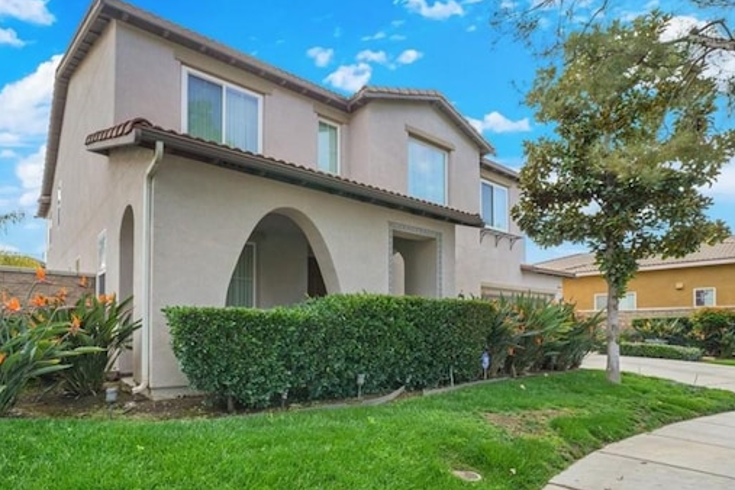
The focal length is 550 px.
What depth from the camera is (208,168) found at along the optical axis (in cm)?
893

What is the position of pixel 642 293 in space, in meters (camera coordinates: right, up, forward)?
(14.30, -2.54, 29.40)

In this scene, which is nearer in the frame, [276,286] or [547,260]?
[276,286]

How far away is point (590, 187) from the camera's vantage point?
38.0ft

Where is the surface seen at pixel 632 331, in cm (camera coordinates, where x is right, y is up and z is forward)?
(1216, -398, 2592)

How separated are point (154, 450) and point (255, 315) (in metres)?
2.83

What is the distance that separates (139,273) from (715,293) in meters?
27.3

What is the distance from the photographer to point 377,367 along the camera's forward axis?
8968 mm

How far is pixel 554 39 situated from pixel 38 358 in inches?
285

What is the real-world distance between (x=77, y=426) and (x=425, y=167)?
13.5m

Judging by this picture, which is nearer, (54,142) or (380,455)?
(380,455)

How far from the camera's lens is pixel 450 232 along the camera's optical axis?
48.5ft

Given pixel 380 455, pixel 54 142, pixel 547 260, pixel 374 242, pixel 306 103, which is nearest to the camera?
pixel 380 455

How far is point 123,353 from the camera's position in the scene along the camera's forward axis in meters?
9.56

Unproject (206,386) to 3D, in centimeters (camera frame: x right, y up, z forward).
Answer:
(-213, -187, 709)

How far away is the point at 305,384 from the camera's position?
26.2 ft

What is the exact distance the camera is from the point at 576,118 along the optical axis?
11.6 m

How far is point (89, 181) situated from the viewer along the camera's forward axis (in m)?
12.8

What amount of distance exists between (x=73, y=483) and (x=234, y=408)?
3.68 m

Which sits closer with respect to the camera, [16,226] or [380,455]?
[380,455]

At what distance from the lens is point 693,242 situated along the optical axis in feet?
37.6

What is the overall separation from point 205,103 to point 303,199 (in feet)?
12.9

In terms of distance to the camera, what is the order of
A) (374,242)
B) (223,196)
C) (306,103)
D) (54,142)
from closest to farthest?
(223,196) → (374,242) → (306,103) → (54,142)
